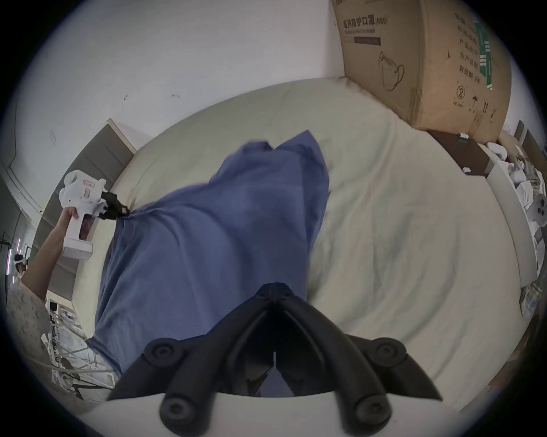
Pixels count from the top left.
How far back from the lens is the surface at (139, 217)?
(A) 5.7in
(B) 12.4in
B
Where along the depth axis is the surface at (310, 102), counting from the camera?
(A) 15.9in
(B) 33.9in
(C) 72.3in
A
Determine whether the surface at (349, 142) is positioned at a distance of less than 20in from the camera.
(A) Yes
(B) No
A
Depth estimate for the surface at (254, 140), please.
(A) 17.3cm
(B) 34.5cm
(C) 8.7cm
B
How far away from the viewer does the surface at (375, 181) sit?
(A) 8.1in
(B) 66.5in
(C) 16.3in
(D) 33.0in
A
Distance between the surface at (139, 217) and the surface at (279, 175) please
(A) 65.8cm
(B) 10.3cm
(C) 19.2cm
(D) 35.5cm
D
